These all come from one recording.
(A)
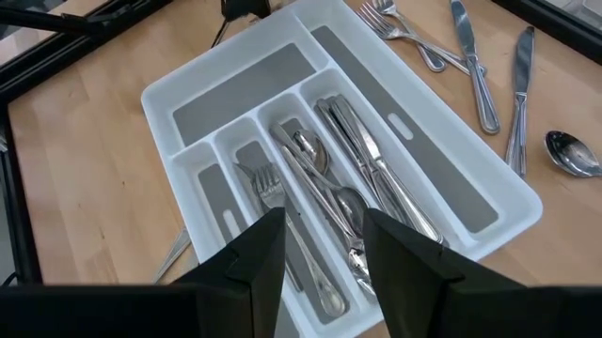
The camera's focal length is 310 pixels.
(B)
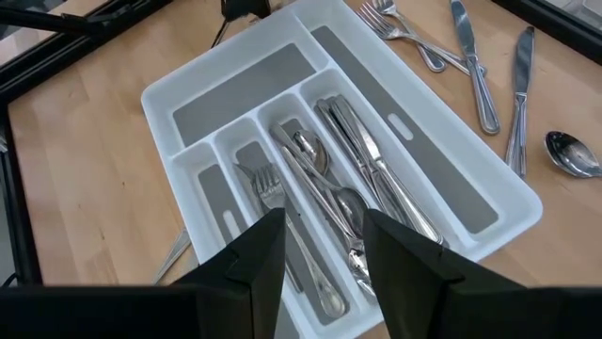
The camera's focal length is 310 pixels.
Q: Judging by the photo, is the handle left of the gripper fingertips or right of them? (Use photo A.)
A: right
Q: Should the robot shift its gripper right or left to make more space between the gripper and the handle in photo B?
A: left
